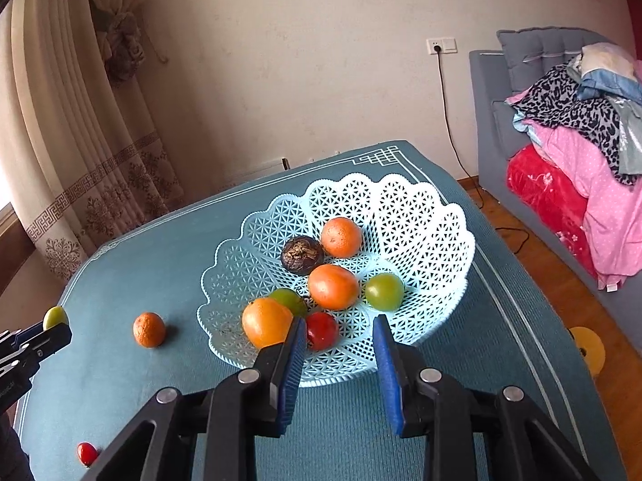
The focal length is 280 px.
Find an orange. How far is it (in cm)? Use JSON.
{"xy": [333, 285], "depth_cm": 20.8}
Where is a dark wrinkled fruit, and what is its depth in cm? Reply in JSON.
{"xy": [302, 253], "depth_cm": 25.5}
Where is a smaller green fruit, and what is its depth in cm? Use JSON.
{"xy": [300, 308], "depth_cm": 20.8}
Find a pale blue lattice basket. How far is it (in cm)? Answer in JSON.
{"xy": [418, 239], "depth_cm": 24.0}
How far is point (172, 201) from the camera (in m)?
1.277
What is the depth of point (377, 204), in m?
0.275
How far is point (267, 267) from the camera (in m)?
0.267
